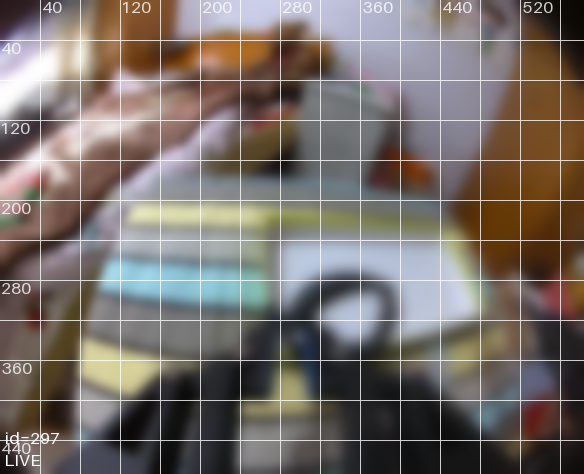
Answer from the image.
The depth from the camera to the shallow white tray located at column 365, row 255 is 271 mm.
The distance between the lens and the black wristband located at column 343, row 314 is 217 mm.
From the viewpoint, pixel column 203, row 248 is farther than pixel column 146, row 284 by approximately 42 mm.
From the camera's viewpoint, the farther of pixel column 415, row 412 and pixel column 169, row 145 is pixel column 169, row 145.
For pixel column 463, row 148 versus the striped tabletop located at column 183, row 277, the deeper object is pixel column 463, row 148.
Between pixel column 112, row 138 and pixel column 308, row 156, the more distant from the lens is pixel column 308, row 156.
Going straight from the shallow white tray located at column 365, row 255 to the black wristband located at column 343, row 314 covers 89 mm.
